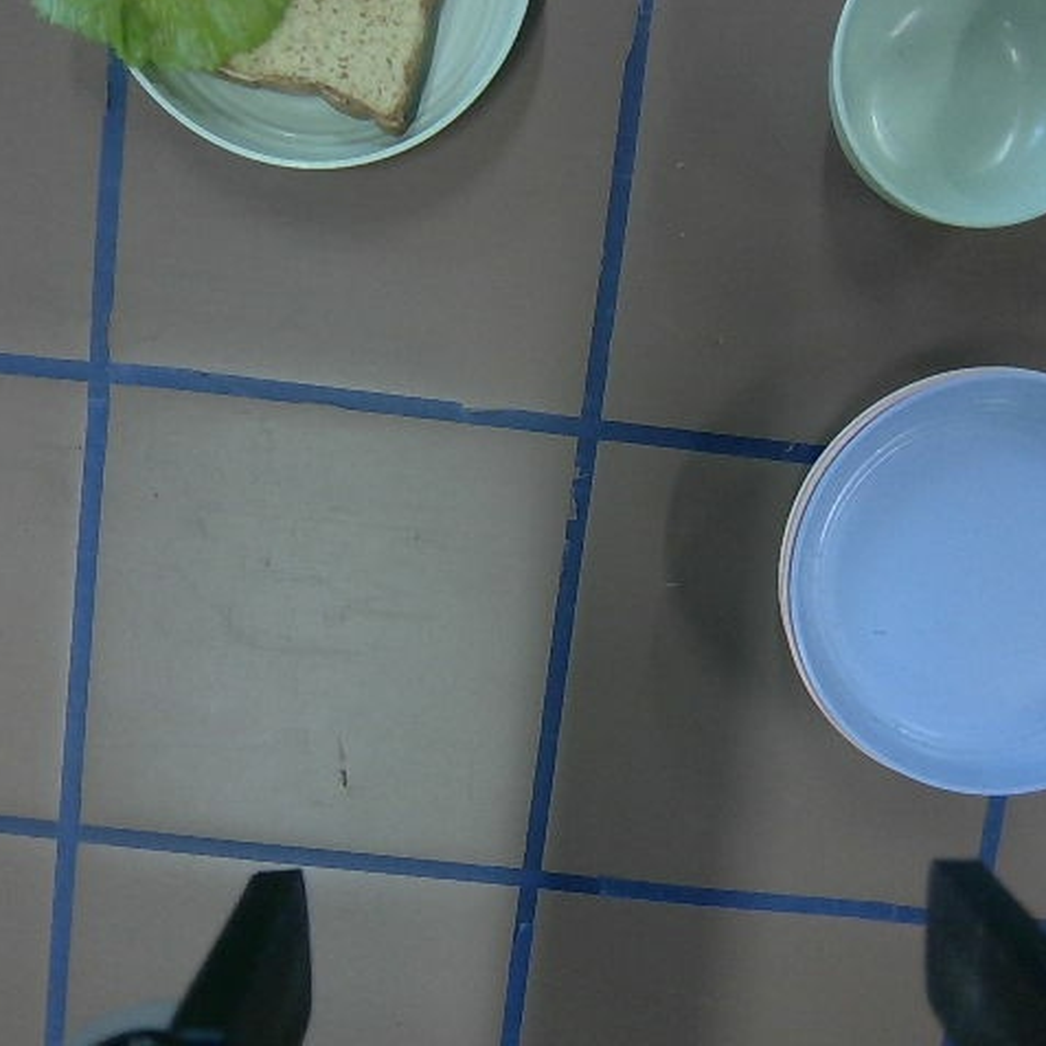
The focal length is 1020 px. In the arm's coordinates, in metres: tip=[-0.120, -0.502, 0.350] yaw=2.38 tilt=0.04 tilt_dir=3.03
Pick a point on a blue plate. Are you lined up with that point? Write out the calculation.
Blue plate: at (996, 564)
Spot straight below the gripper: (538, 575)
Offset right in the picture ~ 0.234 m
Offset up in the picture ~ -0.001 m
Picture right, in the arm's axes = (cos(yaw), sin(yaw)) = (cos(2.38), sin(2.38)) = (-0.724, 0.690)
Picture up, in the arm's axes = (-sin(yaw), cos(yaw)) = (-0.690, -0.724)
Move = offset right * picture right + offset up * picture up = 0.234 * (-0.724, 0.690) + (-0.001) * (-0.690, -0.724) = (-0.169, 0.162) m
New position = tip + move = (-0.120, -0.502) + (-0.169, 0.162) = (-0.289, -0.340) m
Distance to move = sqrt((-0.169)**2 + 0.162**2) = 0.234 m
Lined up (within 0.02 m)? 0.234 >= 0.02, so no
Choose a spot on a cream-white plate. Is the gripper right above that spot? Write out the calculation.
Cream-white plate: at (286, 130)
Spot straight below the gripper: (538, 575)
Offset right in the picture ~ -0.114 m
Offset up in the picture ~ 0.217 m
Picture right, in the arm's axes = (cos(yaw), sin(yaw)) = (cos(2.38), sin(2.38)) = (-0.724, 0.690)
Picture up, in the arm's axes = (-sin(yaw), cos(yaw)) = (-0.690, -0.724)
Move = offset right * picture right + offset up * picture up = -0.114 * (-0.724, 0.690) + 0.217 * (-0.690, -0.724) = (-0.067, -0.236) m
New position = tip + move = (-0.120, -0.502) + (-0.067, -0.236) = (-0.187, -0.738) m
Distance to move = sqrt((-0.067)**2 + (-0.236)**2) = 0.245 m
Lined up (within 0.02 m)? 0.245 >= 0.02, so no
